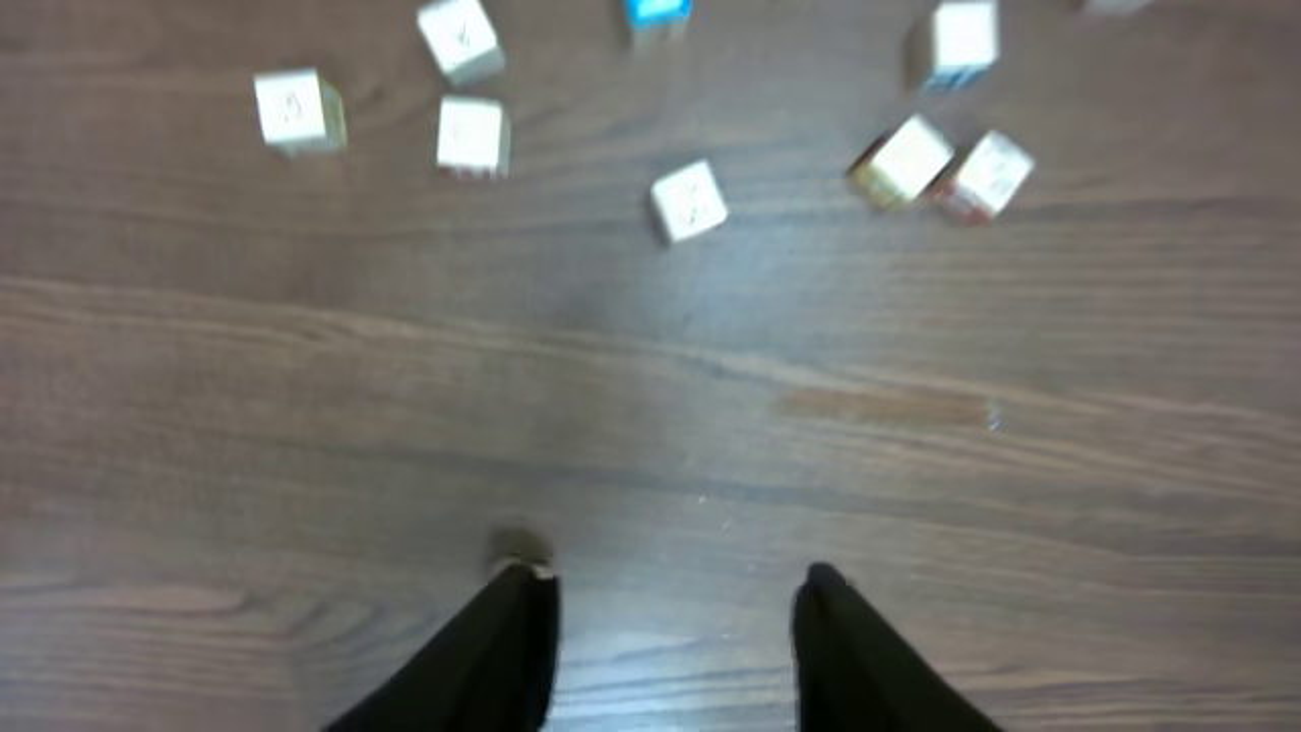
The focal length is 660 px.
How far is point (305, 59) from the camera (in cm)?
34.5
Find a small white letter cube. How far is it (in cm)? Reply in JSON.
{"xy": [684, 192], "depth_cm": 32.7}
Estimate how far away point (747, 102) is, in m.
0.355
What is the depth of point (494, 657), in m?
0.067
